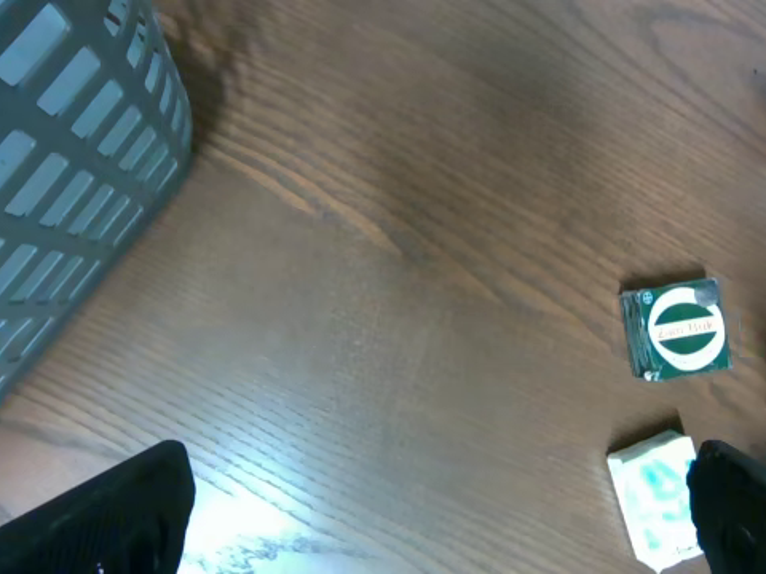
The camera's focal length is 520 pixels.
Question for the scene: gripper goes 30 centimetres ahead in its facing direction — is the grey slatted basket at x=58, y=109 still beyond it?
No
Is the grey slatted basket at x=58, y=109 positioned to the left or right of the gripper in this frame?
left
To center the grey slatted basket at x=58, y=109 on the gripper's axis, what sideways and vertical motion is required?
12.7 centimetres left, then 5.1 centimetres up
